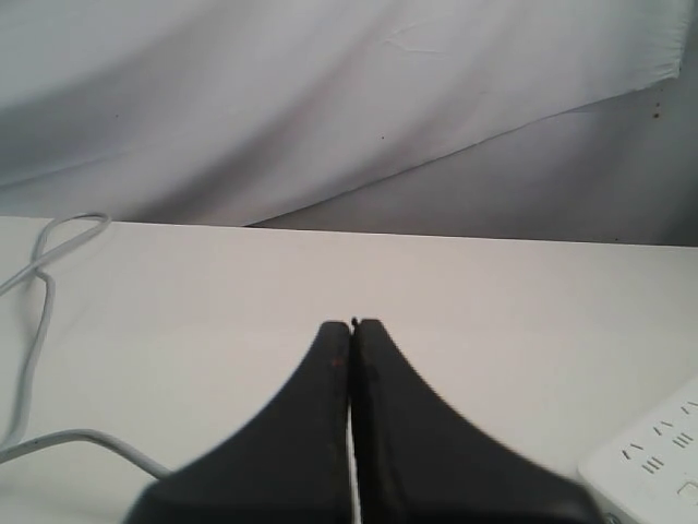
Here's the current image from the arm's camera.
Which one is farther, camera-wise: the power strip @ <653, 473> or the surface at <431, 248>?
the surface at <431, 248>
